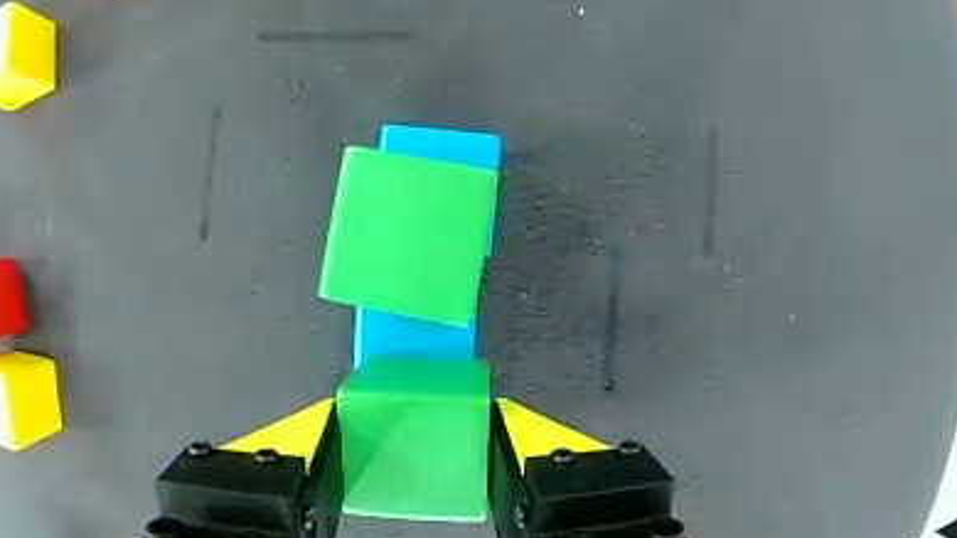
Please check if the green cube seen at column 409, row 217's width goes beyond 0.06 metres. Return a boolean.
false
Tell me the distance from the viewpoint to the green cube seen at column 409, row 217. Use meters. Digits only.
0.096
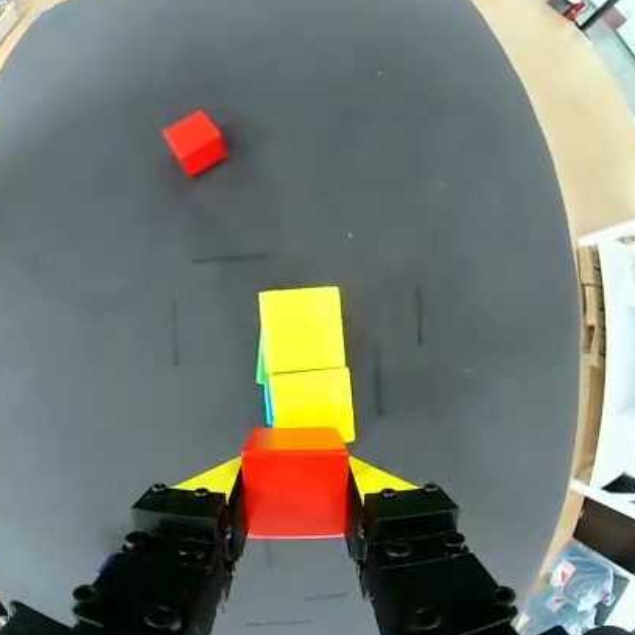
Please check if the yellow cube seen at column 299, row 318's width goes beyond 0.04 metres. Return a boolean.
false
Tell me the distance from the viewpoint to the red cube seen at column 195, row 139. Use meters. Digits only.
0.174
